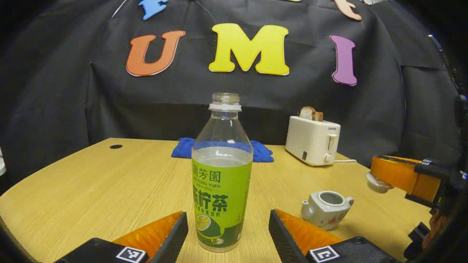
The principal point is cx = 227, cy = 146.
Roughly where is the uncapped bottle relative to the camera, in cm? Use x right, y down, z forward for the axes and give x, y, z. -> (-0.5, 3.7, 13.3)
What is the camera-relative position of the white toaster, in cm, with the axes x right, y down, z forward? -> (25.2, -2.4, 44.2)
